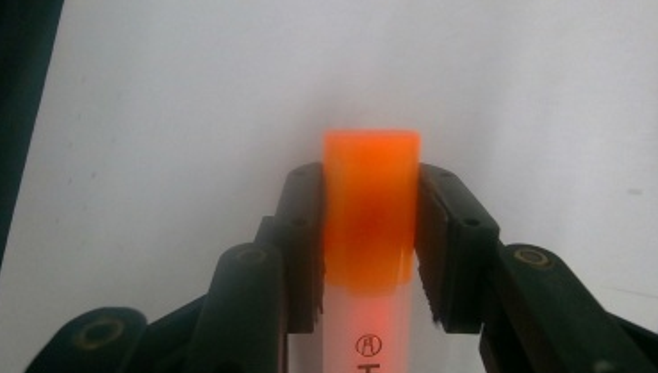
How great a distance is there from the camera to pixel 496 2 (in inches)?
5.47

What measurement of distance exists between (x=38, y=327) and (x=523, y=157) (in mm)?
171

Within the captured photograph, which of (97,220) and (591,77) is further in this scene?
(591,77)

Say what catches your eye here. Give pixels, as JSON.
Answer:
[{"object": "highlighter", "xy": [371, 206]}]

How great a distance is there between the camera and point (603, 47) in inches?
5.85

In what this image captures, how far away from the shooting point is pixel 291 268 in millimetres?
75

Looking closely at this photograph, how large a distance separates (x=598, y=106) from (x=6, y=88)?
0.662 ft

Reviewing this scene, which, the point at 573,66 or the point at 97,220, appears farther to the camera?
the point at 573,66

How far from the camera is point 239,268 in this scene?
0.067 m

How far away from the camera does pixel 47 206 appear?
11.5 centimetres

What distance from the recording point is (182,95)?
12.1cm

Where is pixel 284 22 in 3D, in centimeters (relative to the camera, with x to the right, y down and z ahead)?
(-1.4, -5.3, 12.5)

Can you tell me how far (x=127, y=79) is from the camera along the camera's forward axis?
0.117 m

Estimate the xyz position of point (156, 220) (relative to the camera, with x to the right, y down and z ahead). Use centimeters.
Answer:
(-5.4, 1.1, 12.1)

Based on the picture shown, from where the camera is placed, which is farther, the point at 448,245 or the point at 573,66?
the point at 573,66

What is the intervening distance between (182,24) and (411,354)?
0.135 m

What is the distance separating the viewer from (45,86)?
113mm

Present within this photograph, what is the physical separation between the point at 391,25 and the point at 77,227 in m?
0.119
